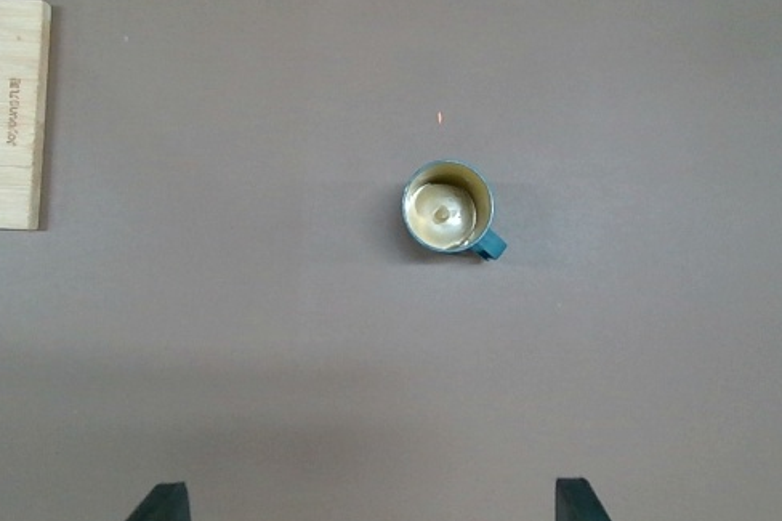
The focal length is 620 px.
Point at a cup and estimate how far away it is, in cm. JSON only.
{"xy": [447, 199], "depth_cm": 64.5}
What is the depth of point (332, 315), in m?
0.644
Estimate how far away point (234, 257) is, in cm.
64.5
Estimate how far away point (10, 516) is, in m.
0.638
